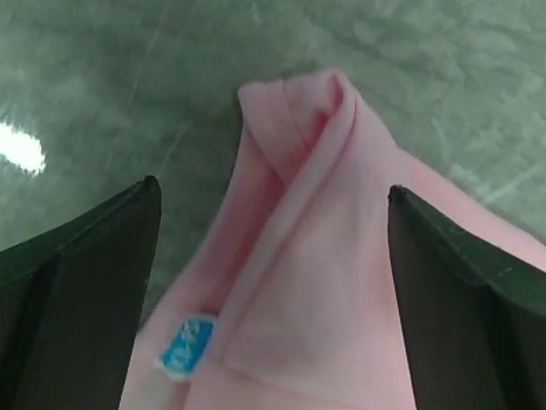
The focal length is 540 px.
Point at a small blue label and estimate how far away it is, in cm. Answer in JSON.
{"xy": [186, 346], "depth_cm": 18.4}
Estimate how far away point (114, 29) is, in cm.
15.4
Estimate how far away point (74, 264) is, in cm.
9.4
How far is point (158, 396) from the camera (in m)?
0.19
